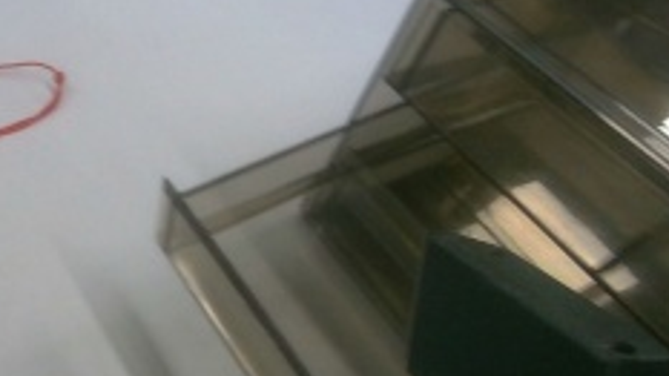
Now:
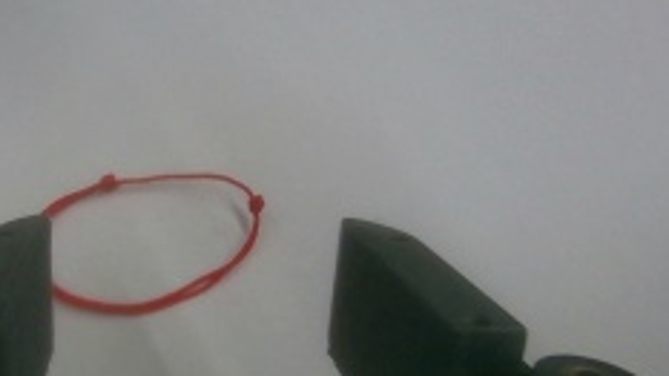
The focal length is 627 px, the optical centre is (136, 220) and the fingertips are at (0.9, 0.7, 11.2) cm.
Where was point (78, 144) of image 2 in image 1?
out of view
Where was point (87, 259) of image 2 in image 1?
out of view
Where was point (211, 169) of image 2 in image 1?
[32, 58]
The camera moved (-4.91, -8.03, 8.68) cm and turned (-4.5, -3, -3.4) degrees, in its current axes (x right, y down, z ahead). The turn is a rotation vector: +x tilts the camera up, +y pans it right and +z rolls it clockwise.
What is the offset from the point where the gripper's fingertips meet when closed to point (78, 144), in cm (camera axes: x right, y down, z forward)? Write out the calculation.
Match in image 1: out of view, so can't triangulate
Depth ≈ 19.0 cm
Right of the camera = (x - centre x) × depth / focal length = (78 - 136) × 19.0 / 627 = -1.8 cm
Down from the camera = (y - centre y) × depth / focal length = (144 - 220) × 19.0 / 627 = -2.3 cm
Offset = (right, down, depth) - fingertips = (-1.8, -2.3, 19.0) - (0.9, 0.7, 11.2) = (-2.7, -3.0, 7.8) cm
Between the fingers? no
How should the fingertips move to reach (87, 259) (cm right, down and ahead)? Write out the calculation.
Match in image 1: out of view, so can't triangulate
Depth ≈ 17.0 cm
Right of the camera = (x - centre x) × depth / focal length = (87 - 136) × 17.0 / 627 = -1.3 cm
Down from the camera = (y - centre y) × depth / focal length = (259 - 220) × 17.0 / 627 = 1.1 cm
Offset = (right, down, depth) - fingertips = (-1.3, 1.1, 17.0) - (0.9, 0.7, 11.2) = (-2.2, 0.4, 5.8) cm
Between the fingers? no
